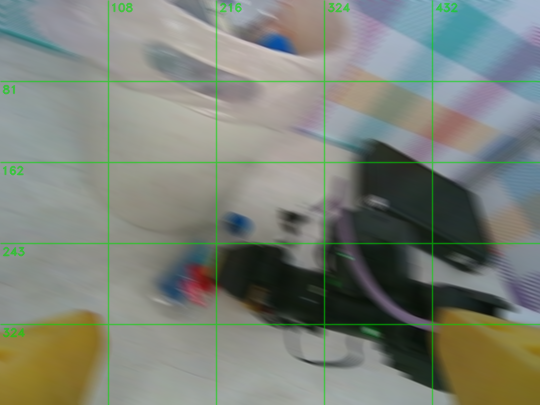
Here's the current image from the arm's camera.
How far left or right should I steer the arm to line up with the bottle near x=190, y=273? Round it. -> 9 cm left
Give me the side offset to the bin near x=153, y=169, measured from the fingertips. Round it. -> 11 cm left
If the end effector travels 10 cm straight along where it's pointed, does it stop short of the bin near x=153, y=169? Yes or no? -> Yes
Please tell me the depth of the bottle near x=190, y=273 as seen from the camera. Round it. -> 39 cm
